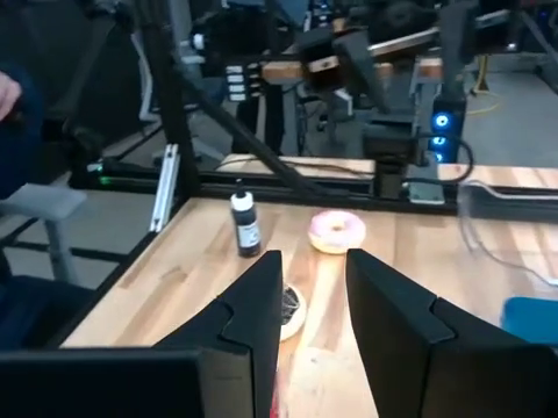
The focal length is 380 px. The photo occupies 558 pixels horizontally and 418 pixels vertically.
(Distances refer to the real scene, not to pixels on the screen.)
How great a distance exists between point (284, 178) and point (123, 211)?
1911mm

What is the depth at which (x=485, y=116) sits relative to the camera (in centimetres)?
309.8

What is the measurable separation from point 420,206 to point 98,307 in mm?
488

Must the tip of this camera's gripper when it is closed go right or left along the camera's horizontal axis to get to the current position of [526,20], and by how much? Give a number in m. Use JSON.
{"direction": "right", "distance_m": 0.196}

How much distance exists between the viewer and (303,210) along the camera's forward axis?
642 millimetres

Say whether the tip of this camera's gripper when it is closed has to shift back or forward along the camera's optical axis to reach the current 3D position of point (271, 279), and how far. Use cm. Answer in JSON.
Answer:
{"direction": "back", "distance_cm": 2.5}

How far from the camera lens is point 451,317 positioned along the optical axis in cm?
6.6

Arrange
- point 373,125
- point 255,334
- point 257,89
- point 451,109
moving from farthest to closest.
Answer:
1. point 451,109
2. point 257,89
3. point 373,125
4. point 255,334

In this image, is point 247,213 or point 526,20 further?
point 247,213

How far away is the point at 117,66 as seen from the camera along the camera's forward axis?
2.843m

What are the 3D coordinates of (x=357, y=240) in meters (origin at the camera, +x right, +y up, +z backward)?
(0.111, -0.045, -0.534)

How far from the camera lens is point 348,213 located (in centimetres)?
57.2

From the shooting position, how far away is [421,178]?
0.630 meters

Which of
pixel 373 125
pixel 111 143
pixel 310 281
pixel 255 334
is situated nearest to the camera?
pixel 255 334

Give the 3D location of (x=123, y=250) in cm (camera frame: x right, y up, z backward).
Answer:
(-80.0, -21.3, -196.5)

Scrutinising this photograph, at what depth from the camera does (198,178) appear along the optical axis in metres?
0.696

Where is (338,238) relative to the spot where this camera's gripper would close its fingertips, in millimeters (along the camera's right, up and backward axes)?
(72, -24, -423)

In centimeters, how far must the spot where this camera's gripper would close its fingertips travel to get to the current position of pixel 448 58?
26.3

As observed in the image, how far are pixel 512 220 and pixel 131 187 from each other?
678mm

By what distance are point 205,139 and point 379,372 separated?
106.82 inches

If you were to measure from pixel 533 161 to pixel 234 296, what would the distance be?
289.1 cm

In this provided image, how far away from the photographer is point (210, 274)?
0.528m

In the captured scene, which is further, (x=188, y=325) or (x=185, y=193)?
(x=185, y=193)

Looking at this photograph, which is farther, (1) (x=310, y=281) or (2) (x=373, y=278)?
(1) (x=310, y=281)

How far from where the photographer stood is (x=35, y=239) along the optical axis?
80.46 inches

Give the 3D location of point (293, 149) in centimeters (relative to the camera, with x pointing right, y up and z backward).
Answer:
(7.4, 30.1, -189.6)

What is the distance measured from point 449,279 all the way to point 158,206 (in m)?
0.460
